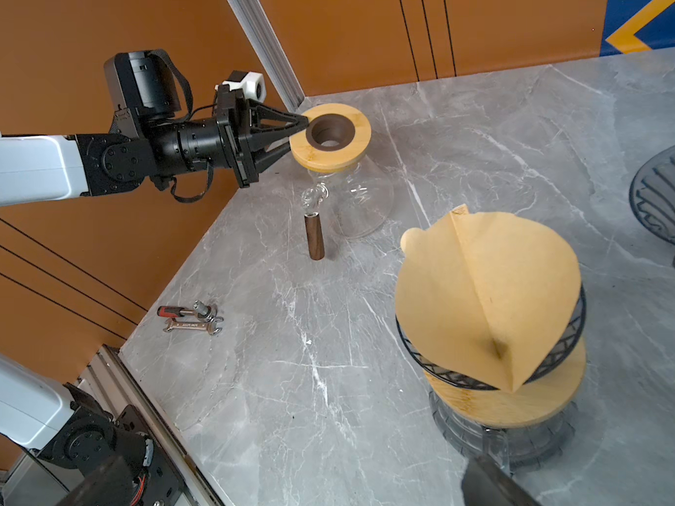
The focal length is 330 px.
To keep a napkin apart from the wooden disc near (518, 407), which side of the photo, right or left, should it be placed on?
Answer:
Left.
Holding the tan paper coffee filter near (489, 290) still, which way must the gripper be shifted, right or left as the camera sees it, to end up at the tan paper coffee filter near (489, 290)?
Answer:
Right.
